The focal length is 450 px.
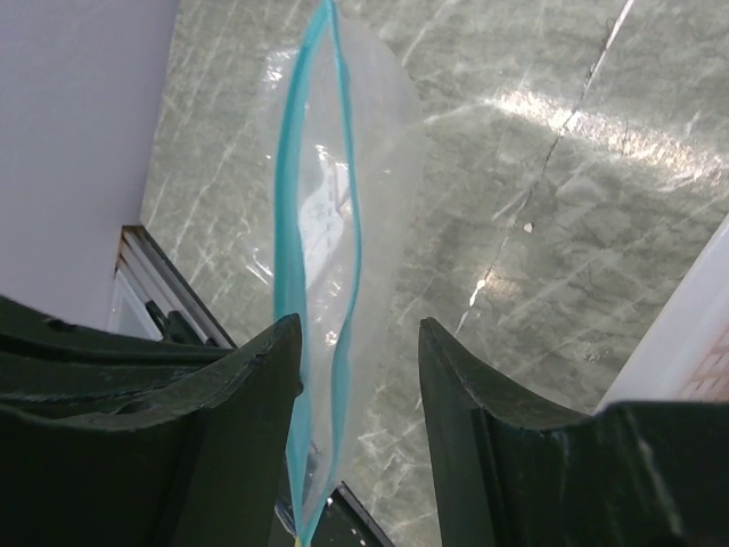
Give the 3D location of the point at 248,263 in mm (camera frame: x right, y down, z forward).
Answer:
(-125, -8, 451)

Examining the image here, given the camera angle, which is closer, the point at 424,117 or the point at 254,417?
the point at 254,417

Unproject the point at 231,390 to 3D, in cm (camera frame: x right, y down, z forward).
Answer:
(-2.7, 2.3, 8.5)

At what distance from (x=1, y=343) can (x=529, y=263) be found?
236 mm

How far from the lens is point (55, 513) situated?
4.2 centimetres

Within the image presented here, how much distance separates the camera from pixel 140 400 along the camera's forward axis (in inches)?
3.15

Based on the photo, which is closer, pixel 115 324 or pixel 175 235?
pixel 175 235

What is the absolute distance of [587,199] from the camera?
0.766 ft

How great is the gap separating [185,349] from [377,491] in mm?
246

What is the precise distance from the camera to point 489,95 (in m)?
0.268

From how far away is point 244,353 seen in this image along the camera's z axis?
107 millimetres

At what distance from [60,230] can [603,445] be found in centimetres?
72.2

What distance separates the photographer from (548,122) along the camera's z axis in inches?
9.65

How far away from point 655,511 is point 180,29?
634 mm

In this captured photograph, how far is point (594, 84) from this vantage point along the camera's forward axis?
8.99 inches

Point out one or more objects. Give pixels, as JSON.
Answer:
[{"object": "zip-top bag", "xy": [382, 138]}]

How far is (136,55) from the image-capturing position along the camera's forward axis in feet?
1.818

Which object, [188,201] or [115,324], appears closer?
[188,201]
